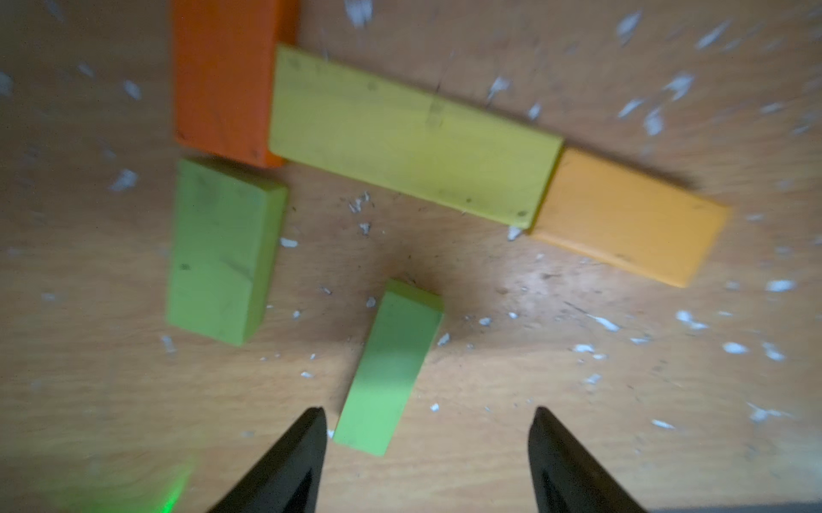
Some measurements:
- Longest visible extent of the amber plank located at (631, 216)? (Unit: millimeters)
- 59 mm
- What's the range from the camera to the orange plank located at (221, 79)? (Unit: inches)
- 3 in
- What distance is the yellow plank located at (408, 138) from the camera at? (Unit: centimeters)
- 9 cm
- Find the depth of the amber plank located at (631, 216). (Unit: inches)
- 4 in
